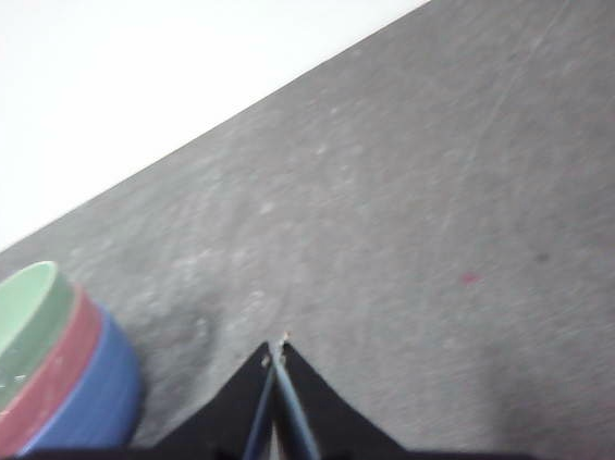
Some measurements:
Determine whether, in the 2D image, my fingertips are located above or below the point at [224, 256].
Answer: below
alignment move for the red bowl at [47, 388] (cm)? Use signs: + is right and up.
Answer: -12.5, -9.2
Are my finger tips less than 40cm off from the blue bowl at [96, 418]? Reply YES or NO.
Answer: YES
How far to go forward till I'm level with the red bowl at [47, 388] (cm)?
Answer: 11.2
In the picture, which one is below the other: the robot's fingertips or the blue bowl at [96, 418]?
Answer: the blue bowl at [96, 418]
